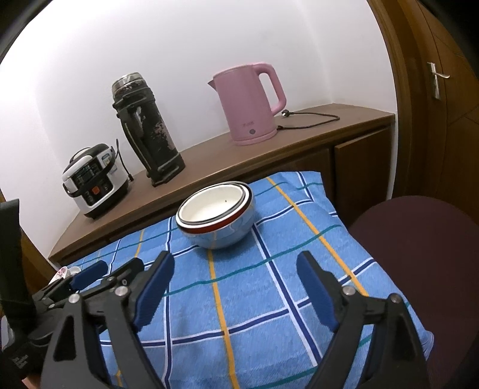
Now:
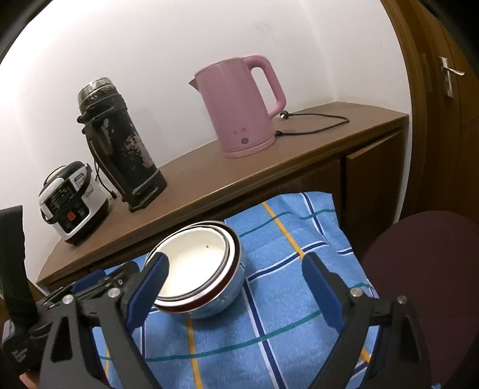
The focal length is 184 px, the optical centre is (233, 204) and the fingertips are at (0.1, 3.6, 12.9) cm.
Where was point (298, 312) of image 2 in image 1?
[294, 242]
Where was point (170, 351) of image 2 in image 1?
[194, 278]
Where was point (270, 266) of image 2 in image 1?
[272, 214]
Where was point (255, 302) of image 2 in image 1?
[261, 237]
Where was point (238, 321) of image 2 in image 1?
[249, 251]
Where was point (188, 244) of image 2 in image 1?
[210, 199]
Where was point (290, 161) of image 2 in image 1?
[288, 147]
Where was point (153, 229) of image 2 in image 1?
[174, 198]
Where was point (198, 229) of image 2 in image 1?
[220, 186]
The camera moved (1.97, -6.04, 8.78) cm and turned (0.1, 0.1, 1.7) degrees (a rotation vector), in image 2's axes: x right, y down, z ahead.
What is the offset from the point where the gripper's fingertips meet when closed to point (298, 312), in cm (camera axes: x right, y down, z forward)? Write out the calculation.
In image 1: (294, 242)
Lens distortion: too large to triangulate
Estimated depth ≈ 15.5 cm
Right of the camera ≈ 6.6 cm
Down from the camera ≈ 11.0 cm
From the fingertips = (right, down, depth) − fingertips = (6.6, 11.0, 15.5) − (0.1, 3.6, 12.9) = (6.5, 7.4, 2.6) cm
Is that point where the fingertips would close? no
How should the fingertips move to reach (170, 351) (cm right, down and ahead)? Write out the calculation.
In image 1: (194, 278)
Lens distortion: too large to triangulate
Estimated depth ≈ 15.4 cm
Right of the camera ≈ -7.4 cm
Down from the camera ≈ 17.1 cm
From the fingertips = (right, down, depth) − fingertips = (-7.4, 17.1, 15.4) − (0.1, 3.6, 12.9) = (-7.5, 13.5, 2.5) cm
Is that point where the fingertips would close? no
